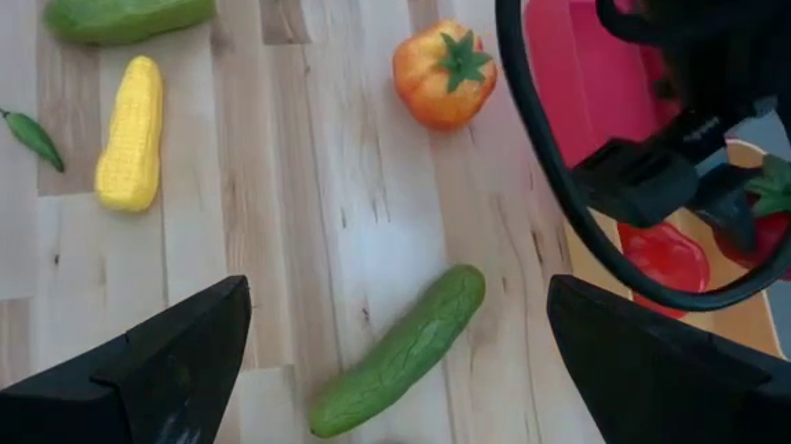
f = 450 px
My fingers vs the red tomato @ x=660, y=250: how far apart, left to right?
right by 8.3in

How far am I from the green cucumber @ x=372, y=385, measured at the fingertips?
8.3in

Determine the axial distance between the fingertips and the red tomato @ x=660, y=250.
8.0in

